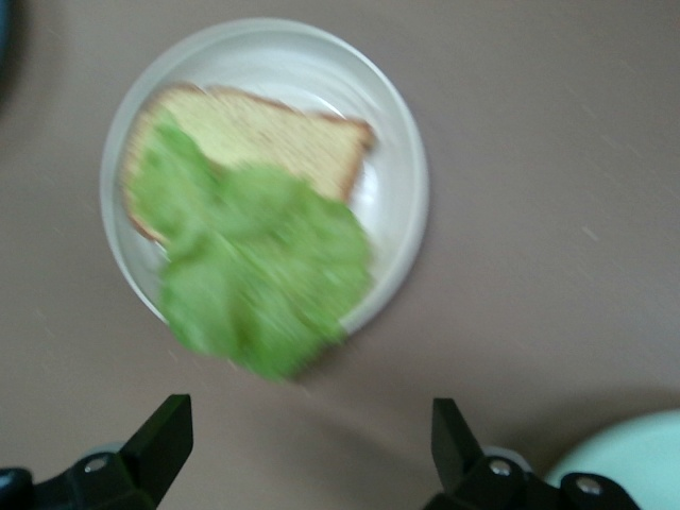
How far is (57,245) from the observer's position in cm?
29.3

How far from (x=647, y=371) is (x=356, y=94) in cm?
23.5

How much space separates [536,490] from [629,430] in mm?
160

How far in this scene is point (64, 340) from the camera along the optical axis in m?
0.291

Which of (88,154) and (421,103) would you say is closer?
(421,103)

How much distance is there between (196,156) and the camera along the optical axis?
243 millimetres

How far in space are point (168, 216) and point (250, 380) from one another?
118 mm

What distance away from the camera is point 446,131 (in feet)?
0.837

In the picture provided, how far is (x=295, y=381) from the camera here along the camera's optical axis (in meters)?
0.266

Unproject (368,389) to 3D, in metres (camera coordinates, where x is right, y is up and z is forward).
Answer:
(0.016, -0.084, 0.259)

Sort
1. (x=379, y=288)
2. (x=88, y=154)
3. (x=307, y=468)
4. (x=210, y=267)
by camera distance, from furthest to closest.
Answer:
(x=88, y=154) > (x=307, y=468) > (x=379, y=288) > (x=210, y=267)

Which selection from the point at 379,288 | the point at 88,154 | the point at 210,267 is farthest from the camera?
the point at 88,154

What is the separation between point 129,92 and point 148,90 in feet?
0.139

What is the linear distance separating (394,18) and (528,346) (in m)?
0.221

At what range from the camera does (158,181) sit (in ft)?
0.798

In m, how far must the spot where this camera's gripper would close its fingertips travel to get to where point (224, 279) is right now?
0.087

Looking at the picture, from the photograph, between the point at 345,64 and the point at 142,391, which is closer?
the point at 345,64

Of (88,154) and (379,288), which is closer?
(379,288)

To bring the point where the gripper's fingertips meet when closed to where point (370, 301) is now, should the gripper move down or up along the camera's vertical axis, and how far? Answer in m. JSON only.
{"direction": "up", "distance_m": 0.034}

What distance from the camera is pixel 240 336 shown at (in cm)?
21.6

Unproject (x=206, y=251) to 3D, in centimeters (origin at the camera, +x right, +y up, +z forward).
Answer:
(-7.3, 0.3, 22.0)

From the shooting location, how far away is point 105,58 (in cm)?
28.8

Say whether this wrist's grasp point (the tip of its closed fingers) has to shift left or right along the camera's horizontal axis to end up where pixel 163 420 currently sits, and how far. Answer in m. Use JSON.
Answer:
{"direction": "left", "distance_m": 0.046}

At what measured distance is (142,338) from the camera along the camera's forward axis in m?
0.282

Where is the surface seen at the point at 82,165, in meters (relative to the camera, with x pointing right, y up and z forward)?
(-0.186, 0.065, 0.290)

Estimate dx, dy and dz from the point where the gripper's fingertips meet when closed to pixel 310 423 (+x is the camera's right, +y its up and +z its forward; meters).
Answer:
(-0.010, -0.047, 0.101)
